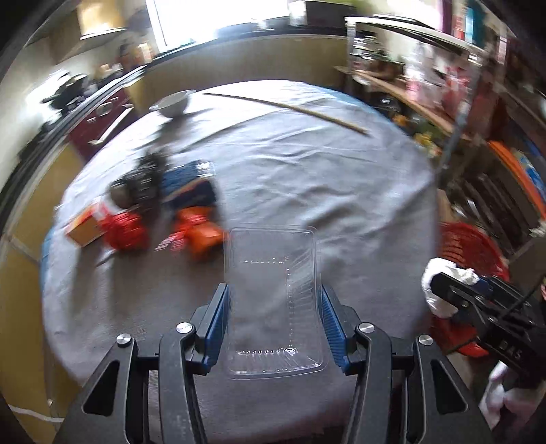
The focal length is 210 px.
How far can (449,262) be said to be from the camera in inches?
5.17

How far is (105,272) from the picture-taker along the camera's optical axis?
0.230 metres

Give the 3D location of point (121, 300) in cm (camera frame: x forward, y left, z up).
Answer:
(20.6, 19.3, -8.4)

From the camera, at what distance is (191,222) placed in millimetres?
227

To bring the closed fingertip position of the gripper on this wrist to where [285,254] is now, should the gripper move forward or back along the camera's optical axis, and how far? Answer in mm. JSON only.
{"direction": "forward", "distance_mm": 91}

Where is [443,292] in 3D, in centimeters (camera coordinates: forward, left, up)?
(11.9, -13.4, -4.6)

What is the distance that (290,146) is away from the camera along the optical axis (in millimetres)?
326

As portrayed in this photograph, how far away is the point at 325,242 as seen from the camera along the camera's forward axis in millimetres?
225

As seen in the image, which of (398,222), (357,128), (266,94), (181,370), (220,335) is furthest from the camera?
(266,94)

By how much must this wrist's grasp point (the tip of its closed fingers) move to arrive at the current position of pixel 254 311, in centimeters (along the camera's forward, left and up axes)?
(6.2, 1.8, -4.0)

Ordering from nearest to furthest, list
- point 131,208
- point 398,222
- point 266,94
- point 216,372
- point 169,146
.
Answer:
point 216,372, point 398,222, point 131,208, point 169,146, point 266,94

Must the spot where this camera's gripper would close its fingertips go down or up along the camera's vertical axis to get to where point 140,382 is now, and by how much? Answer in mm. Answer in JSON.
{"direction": "down", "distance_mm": 22}

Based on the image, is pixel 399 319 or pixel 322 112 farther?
pixel 322 112

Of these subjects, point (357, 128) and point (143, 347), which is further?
point (357, 128)

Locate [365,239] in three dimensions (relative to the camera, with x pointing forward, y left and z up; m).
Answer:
(0.221, -0.105, -0.005)

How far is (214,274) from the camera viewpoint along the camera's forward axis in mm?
217

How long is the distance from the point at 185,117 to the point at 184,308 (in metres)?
0.486

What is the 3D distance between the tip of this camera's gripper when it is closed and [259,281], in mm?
80

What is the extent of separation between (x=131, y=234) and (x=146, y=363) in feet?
0.701

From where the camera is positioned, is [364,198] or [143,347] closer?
[143,347]

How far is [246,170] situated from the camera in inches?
11.91

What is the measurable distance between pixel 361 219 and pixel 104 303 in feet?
1.157

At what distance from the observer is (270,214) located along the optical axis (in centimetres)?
25.3

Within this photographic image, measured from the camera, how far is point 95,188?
353 mm

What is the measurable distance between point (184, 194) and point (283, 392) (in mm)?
243

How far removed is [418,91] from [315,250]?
693 mm

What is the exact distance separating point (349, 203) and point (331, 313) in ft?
0.623
